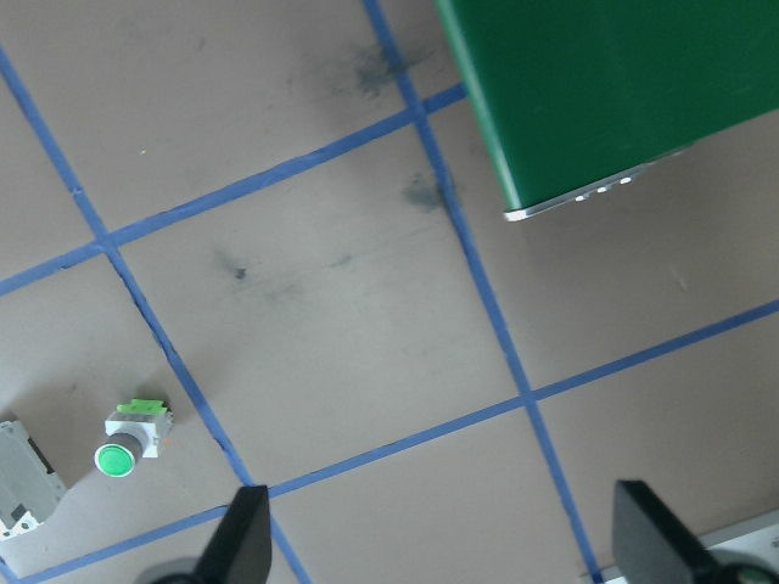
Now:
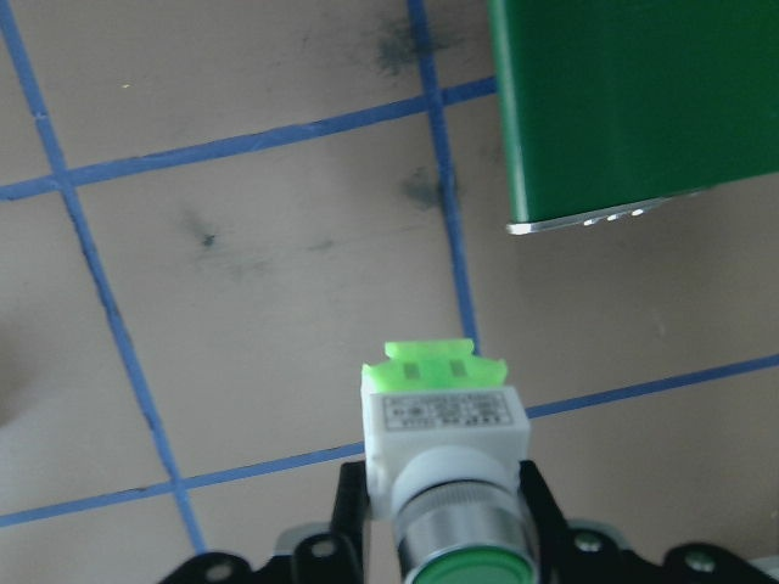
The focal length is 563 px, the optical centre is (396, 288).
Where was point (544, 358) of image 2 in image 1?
[570, 330]
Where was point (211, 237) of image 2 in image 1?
[242, 271]
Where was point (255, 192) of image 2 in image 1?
[272, 224]
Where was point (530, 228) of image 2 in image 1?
[525, 213]
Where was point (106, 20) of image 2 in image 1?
[117, 98]
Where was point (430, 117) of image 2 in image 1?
[417, 127]
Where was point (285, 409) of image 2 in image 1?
[336, 414]
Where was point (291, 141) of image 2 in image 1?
[296, 173]
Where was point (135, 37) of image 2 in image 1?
[144, 108]
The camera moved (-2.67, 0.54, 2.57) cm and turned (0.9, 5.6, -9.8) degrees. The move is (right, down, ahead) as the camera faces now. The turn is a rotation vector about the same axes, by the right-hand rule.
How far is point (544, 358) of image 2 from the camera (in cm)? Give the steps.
In image 1: (570, 330)
Lens distortion: small
With the camera's turn undone = (570, 330) rotated by (-0.9, -5.6, 9.8) degrees = (502, 361)
Shift in x = 502 - 544 = -42 px
Pixels from centre = 502 - 396 = 106 px
Depth = (focal length × move right - pixels from centre × move ahead) / shift = (563 × (-2.67) - 106 × 2.57) / (-42) = (-1503.21 - 272.42) / (-42) = -1775.63 / (-42) = 42.3 cm
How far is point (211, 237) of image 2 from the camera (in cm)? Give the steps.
In image 1: (242, 271)
Lens distortion: small
With the camera's turn undone = (242, 271) rotated by (-0.9, -5.6, 9.8) degrees = (186, 248)
Shift in x = 186 - 211 = -25 px
Pixels from centre = 186 - 396 = -210 px
Depth = (focal length × move right - pixels from centre × move ahead) / shift = (563 × (-2.67) - (-210) × 2.57) / (-25) = (-1503.21 - (-539.7)) / (-25) = -963.51 / (-25) = 38.5 cm
